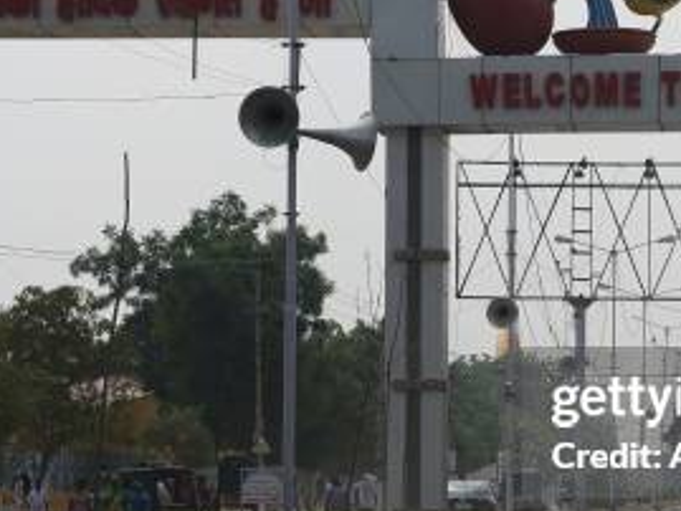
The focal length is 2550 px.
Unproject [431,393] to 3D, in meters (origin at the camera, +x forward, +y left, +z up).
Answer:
(42.67, -1.53, -2.31)

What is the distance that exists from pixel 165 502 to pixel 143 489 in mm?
4390

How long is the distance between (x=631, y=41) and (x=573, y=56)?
3.61 ft

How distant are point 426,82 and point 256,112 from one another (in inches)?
377

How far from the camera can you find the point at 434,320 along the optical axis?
1676 inches

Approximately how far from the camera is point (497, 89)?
41807 millimetres

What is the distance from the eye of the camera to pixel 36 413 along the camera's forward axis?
7741cm

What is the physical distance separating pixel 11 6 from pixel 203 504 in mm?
16245

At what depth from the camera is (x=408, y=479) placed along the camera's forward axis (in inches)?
1691

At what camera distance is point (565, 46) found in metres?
42.4

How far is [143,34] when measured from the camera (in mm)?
41777

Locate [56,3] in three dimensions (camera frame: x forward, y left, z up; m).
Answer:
(41.58, 4.62, 4.10)

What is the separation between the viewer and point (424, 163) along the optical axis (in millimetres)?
42358

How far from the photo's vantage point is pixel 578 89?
4163 cm

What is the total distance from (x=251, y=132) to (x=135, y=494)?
1608cm

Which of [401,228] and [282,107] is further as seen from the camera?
[401,228]

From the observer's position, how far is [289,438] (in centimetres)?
3455

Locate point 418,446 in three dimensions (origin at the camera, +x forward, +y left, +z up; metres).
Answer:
(42.55, -1.31, -3.19)

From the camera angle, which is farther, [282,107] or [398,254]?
[398,254]

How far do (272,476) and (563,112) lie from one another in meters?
23.3

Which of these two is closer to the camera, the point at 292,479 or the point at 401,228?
the point at 292,479
